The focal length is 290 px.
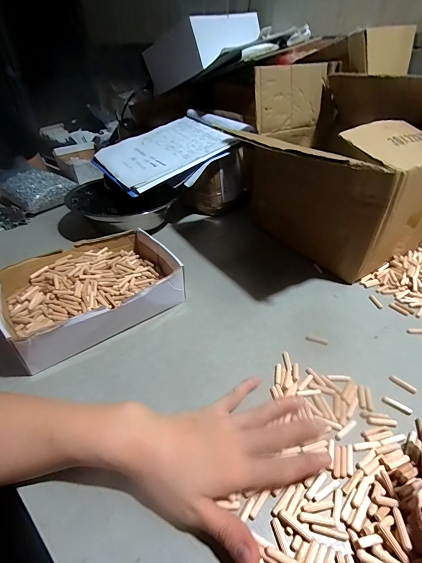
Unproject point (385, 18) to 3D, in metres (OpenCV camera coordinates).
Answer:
(0.409, -0.618, 0.679)

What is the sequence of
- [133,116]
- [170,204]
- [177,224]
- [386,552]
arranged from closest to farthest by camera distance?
[386,552] → [170,204] → [177,224] → [133,116]

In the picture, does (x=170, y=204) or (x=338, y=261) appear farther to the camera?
(x=170, y=204)

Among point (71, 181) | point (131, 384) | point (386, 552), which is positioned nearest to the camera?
point (386, 552)

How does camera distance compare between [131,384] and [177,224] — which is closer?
[131,384]

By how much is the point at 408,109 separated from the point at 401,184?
9.10 inches

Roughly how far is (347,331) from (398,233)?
212 millimetres

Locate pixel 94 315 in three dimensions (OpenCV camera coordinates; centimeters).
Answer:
(-14.7, 4.3, 36.4)

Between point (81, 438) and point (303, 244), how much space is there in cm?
48.3

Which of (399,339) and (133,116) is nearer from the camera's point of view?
(399,339)

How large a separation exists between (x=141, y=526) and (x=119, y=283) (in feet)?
1.032

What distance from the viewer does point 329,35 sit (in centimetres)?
75.2

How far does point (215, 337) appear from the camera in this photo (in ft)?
1.373

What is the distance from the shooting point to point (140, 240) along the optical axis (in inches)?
21.45

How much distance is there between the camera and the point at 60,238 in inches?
27.47

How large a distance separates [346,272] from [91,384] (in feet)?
1.457

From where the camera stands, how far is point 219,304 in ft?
1.550

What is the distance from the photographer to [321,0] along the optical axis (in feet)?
2.654

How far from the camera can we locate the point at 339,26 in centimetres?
73.5

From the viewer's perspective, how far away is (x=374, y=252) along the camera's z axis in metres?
0.488

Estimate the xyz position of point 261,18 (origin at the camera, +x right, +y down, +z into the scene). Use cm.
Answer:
(14.8, -77.6, 85.4)

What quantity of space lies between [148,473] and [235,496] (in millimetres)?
81

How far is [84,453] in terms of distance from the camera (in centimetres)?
24.7
